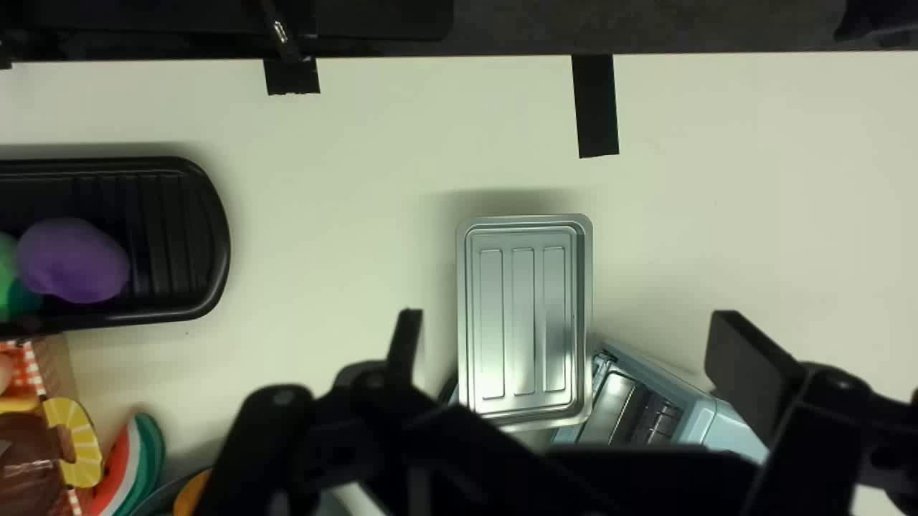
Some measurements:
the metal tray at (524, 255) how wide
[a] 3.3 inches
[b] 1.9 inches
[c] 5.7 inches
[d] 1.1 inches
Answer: [c] 5.7 inches
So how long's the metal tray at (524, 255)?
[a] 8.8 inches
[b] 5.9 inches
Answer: [a] 8.8 inches
